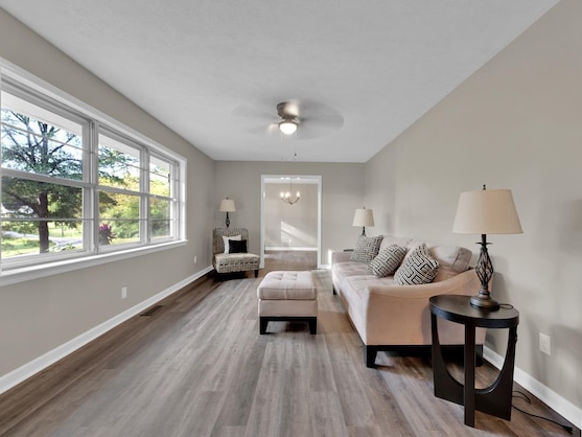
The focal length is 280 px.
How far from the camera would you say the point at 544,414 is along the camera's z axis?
160 centimetres

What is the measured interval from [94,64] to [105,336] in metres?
2.55

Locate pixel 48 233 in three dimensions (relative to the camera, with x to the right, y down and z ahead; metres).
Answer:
(-2.05, 0.13, 2.48)

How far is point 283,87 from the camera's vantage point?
9.19 feet

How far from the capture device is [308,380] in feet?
6.72

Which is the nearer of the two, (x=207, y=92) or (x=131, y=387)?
(x=131, y=387)

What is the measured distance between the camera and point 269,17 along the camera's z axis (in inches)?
73.1

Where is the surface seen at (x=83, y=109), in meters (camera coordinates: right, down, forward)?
(-1.89, -1.00, 2.65)

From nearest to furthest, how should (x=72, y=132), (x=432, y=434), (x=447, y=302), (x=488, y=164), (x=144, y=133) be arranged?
(x=432, y=434) → (x=447, y=302) → (x=488, y=164) → (x=72, y=132) → (x=144, y=133)

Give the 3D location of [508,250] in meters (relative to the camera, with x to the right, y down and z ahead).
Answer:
(1.68, 0.25, 2.04)

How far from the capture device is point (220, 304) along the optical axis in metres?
3.83

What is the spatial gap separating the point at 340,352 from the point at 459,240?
1602 mm

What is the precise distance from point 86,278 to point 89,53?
1.97 metres

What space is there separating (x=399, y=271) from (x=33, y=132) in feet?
10.9

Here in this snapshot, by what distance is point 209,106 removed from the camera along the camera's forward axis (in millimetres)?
3365

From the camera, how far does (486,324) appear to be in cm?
149

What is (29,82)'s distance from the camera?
2.18m

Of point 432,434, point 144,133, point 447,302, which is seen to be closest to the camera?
point 432,434

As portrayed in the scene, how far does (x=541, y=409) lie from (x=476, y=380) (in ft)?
1.29

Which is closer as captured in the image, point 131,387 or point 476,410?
point 476,410

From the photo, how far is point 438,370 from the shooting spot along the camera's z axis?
180 centimetres

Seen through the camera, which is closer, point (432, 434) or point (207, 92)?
point (432, 434)

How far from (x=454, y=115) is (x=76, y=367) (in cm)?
407
